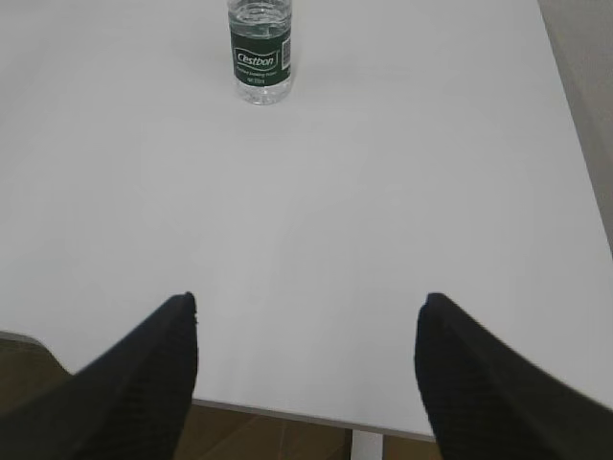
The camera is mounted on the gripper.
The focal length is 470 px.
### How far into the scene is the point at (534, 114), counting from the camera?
Looks like 19.9in.

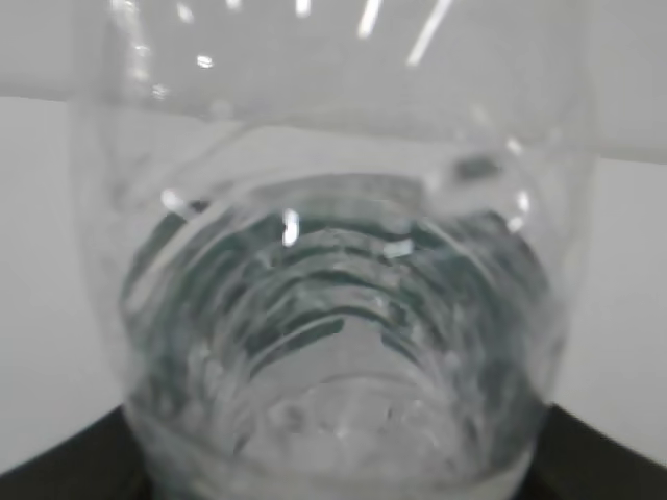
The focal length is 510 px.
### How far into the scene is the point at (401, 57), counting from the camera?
Looks like 13.8in.

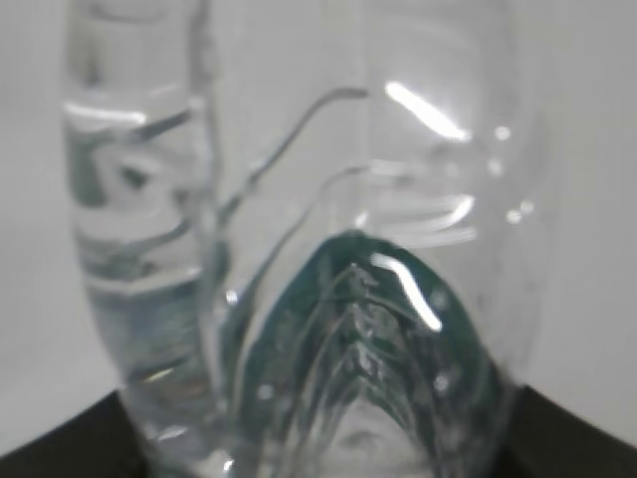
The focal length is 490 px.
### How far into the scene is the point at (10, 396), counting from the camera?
Looks like 8.7in.

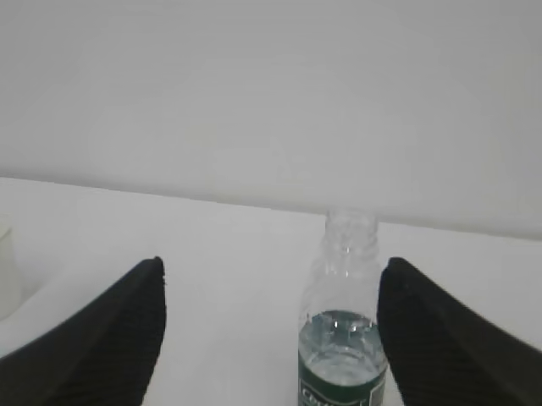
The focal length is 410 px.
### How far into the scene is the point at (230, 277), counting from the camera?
Looks like 17.6in.

